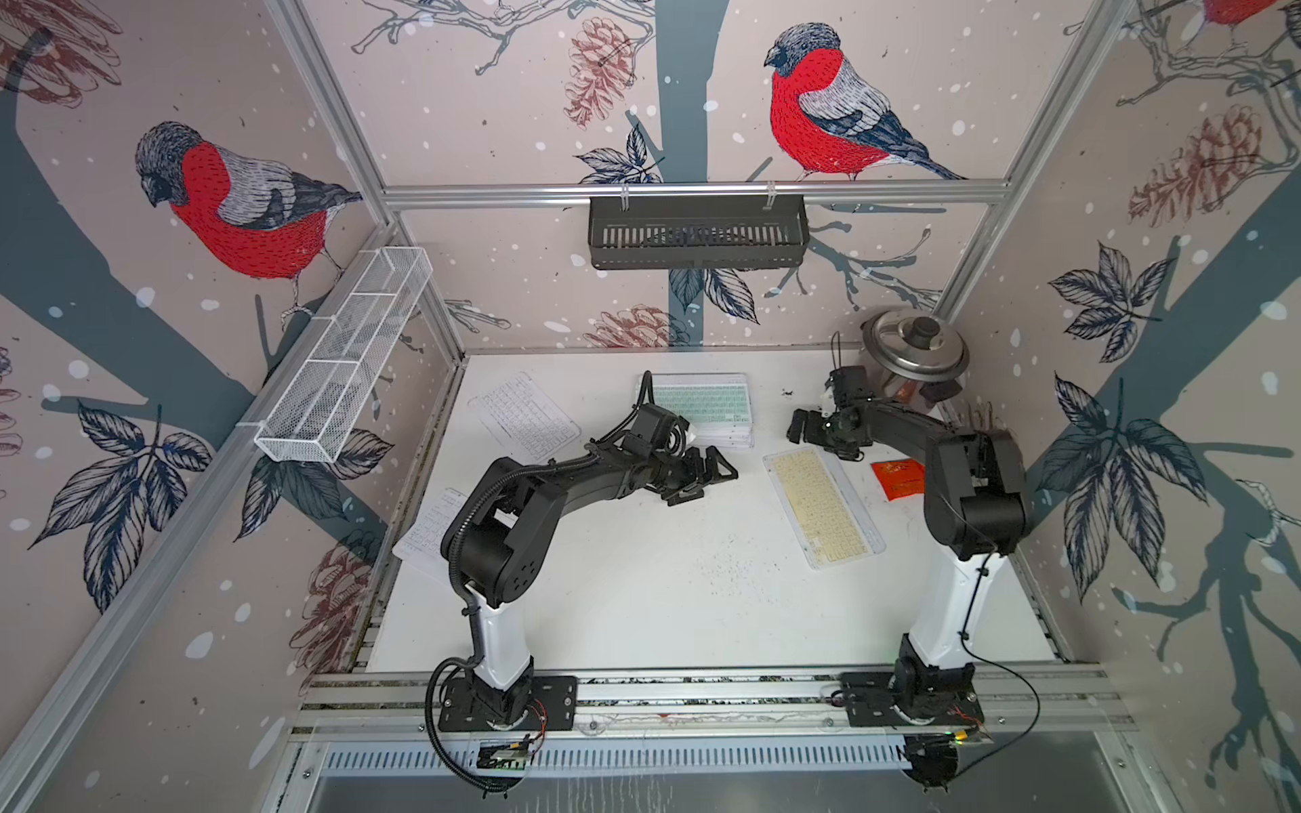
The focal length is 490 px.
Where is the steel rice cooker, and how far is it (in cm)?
(911, 348), 96.6 cm
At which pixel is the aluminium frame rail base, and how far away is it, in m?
(1079, 702), 0.761 m
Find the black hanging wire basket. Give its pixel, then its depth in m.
(669, 238), 1.067 m
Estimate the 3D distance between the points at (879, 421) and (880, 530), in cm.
30.7
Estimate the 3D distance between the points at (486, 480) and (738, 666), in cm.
51.7
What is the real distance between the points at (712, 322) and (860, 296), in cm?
35.2
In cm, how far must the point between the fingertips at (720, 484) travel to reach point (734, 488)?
9.1
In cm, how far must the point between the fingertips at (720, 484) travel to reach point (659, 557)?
17.4
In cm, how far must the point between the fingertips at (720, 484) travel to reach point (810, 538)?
19.5
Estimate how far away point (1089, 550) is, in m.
0.78
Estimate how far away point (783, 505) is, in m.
0.97
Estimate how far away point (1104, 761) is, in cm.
70.8
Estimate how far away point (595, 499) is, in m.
0.66
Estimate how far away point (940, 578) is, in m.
0.60
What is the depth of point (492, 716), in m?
0.69
